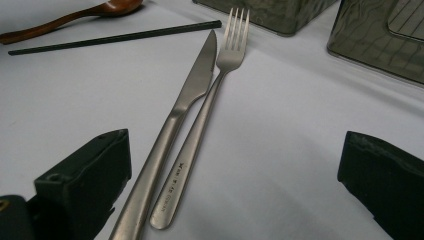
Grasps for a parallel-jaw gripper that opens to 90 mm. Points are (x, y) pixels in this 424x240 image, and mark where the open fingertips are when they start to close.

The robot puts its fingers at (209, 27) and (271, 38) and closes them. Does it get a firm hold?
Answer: Yes

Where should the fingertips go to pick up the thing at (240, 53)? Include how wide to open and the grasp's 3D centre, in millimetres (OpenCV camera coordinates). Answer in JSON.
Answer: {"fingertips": [[229, 54], [244, 20]], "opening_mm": 58, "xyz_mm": [25, -80, 208]}

